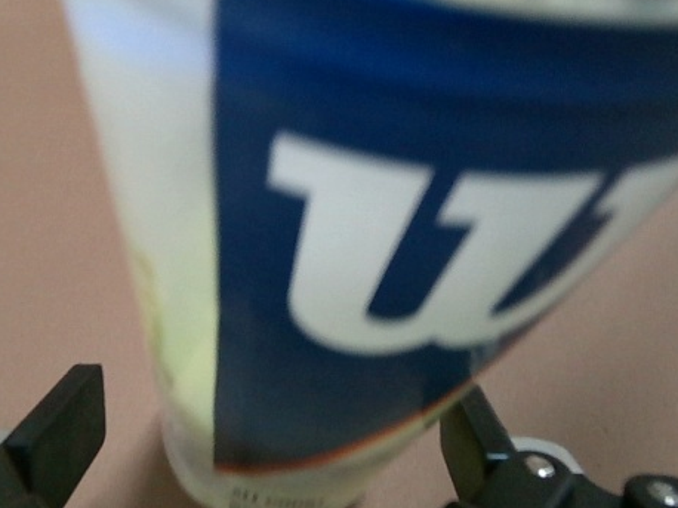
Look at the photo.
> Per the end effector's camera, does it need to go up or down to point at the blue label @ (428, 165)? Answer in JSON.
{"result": "up"}
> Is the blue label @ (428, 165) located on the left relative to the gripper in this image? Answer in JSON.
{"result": false}
